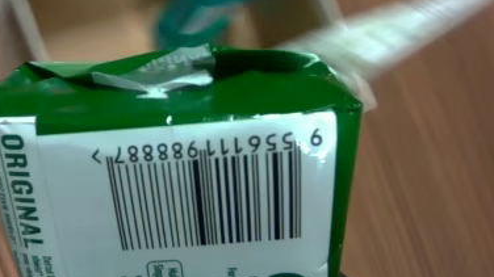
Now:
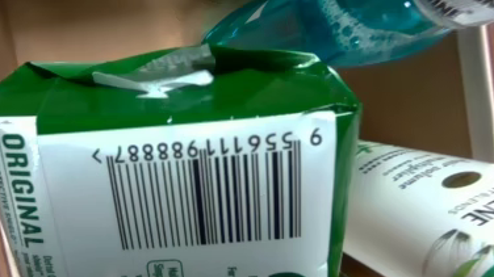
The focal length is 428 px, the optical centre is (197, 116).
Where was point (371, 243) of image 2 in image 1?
hidden
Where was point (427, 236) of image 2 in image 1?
hidden
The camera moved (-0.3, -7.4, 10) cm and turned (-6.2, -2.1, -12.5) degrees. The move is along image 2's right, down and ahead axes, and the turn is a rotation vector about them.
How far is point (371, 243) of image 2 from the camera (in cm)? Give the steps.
In image 1: hidden, so can't triangulate
Estimated depth ~ 14.1 cm
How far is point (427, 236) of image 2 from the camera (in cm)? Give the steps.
In image 1: hidden, so can't triangulate
Estimated depth ~ 11.9 cm
